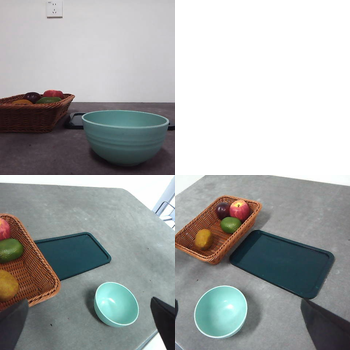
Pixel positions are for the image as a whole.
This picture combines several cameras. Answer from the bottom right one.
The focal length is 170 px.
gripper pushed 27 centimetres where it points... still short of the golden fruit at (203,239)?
Yes.
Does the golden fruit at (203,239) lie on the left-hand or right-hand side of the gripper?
left
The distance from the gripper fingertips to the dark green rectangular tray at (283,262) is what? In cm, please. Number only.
37.7
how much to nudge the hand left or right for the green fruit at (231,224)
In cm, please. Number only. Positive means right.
-2.7
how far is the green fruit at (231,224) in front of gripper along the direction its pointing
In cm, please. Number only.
44.6
